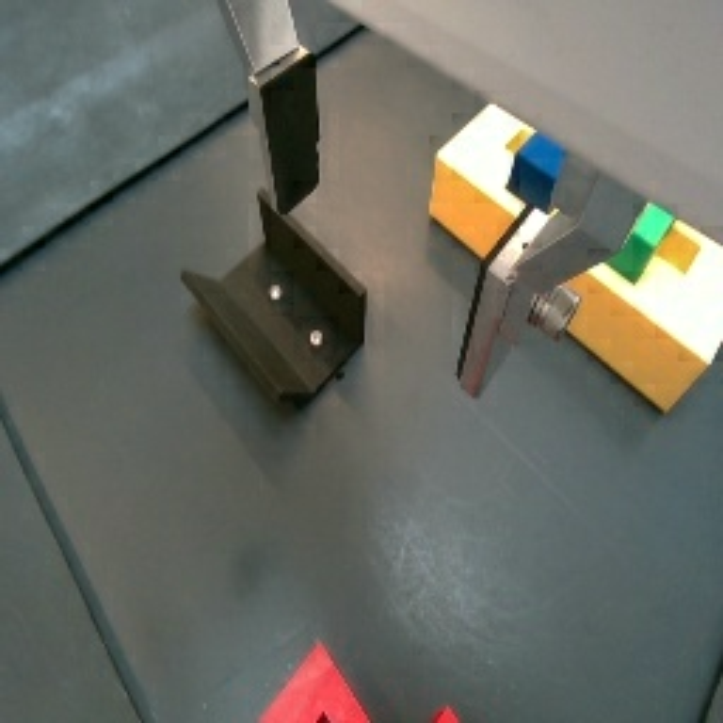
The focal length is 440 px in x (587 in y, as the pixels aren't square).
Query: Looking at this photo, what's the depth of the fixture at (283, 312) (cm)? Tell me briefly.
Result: 36.4cm.
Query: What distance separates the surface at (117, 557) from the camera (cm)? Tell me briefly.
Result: 28.6cm.
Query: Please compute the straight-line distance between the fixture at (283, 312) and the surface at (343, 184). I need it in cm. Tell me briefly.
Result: Around 13.6cm.
